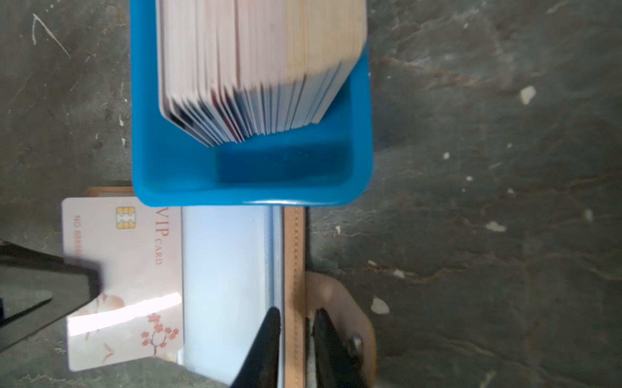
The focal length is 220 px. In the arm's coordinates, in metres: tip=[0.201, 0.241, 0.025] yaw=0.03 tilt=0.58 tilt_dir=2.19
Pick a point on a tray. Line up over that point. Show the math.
Tray: at (253, 196)
Going straight down, the gripper lands at: (309, 305)
Offset right in the picture ~ -0.010 m
Offset up in the picture ~ 0.049 m
Picture right, in the arm's axes = (cos(yaw), sin(yaw)) = (cos(0.03), sin(0.03)) = (1.000, 0.030)
Picture up, in the arm's axes = (-sin(yaw), cos(yaw)) = (-0.030, 1.000)
Move = offset right * picture right + offset up * picture up = -0.010 * (1.000, 0.030) + 0.049 * (-0.030, 1.000) = (-0.011, 0.049) m
Goal = tip + move = (0.201, 0.241) + (-0.011, 0.049) = (0.190, 0.290) m
Length of the move = sqrt((-0.011)**2 + 0.049**2) = 0.050 m
Lined up before moving (within 0.02 m)? 0.050 >= 0.02, so no
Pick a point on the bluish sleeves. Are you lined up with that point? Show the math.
Bluish sleeves: at (228, 286)
Going straight down, the gripper lands at: (309, 305)
Offset right in the picture ~ -0.048 m
Offset up in the picture ~ 0.001 m
Picture right, in the arm's axes = (cos(yaw), sin(yaw)) = (cos(0.03), sin(0.03)) = (1.000, 0.030)
Picture up, in the arm's axes = (-sin(yaw), cos(yaw)) = (-0.030, 1.000)
Move = offset right * picture right + offset up * picture up = -0.048 * (1.000, 0.030) + 0.001 * (-0.030, 1.000) = (-0.048, 0.000) m
Goal = tip + move = (0.201, 0.241) + (-0.048, 0.000) = (0.153, 0.241) m
Length of the move = sqrt((-0.048)**2 + 0.000**2) = 0.048 m
Lined up (within 0.02 m)? 0.048 >= 0.02, so no
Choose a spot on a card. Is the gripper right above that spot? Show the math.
Card: at (134, 268)
Going straight down, the gripper lands at: (309, 305)
Offset right in the picture ~ -0.098 m
Offset up in the picture ~ 0.011 m
Picture right, in the arm's axes = (cos(yaw), sin(yaw)) = (cos(0.03), sin(0.03)) = (1.000, 0.030)
Picture up, in the arm's axes = (-sin(yaw), cos(yaw)) = (-0.030, 1.000)
Move = offset right * picture right + offset up * picture up = -0.098 * (1.000, 0.030) + 0.011 * (-0.030, 1.000) = (-0.098, 0.008) m
Goal = tip + move = (0.201, 0.241) + (-0.098, 0.008) = (0.103, 0.249) m
Length of the move = sqrt((-0.098)**2 + 0.008**2) = 0.098 m
Lined up (within 0.02 m)? 0.098 >= 0.02, so no
